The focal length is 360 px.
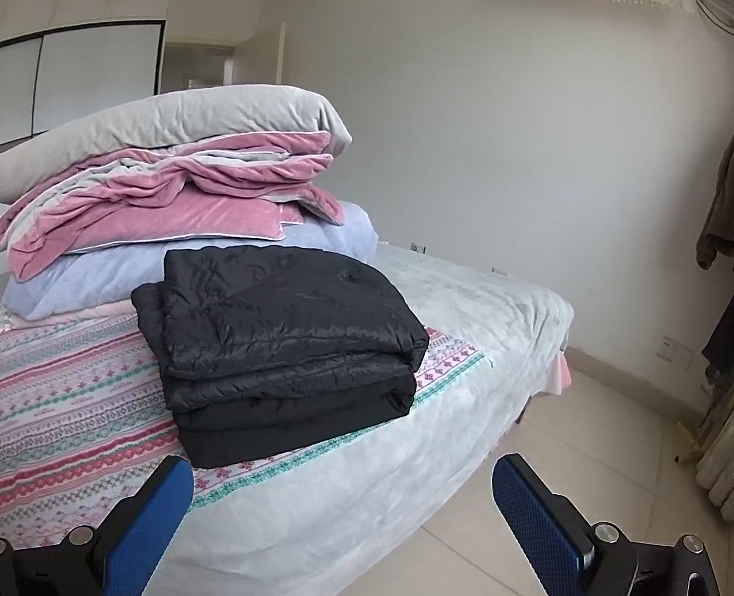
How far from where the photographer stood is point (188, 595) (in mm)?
236

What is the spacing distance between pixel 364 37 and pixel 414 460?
2246 mm

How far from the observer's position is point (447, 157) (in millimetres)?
1744

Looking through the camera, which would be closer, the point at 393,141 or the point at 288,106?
the point at 288,106

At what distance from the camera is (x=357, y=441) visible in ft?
1.370

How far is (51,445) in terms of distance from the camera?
0.299 metres

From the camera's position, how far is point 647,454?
40.89 inches

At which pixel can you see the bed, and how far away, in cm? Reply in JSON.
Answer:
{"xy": [460, 351], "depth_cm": 64.9}

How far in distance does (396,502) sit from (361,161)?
1959 mm

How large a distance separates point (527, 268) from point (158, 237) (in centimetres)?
155.9

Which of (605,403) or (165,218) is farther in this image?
(605,403)

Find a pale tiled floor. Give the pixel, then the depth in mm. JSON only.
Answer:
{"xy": [460, 586], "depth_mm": 589}

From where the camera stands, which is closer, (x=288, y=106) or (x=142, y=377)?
(x=142, y=377)

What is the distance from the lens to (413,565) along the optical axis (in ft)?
2.100

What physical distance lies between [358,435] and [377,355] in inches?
4.28

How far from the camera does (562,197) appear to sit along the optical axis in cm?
144.3

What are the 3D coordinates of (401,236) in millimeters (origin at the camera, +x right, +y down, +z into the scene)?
(198, -354, 2064)

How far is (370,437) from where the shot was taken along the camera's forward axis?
1.409ft

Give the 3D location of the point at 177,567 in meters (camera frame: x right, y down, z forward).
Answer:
(-0.171, 0.238, 0.226)
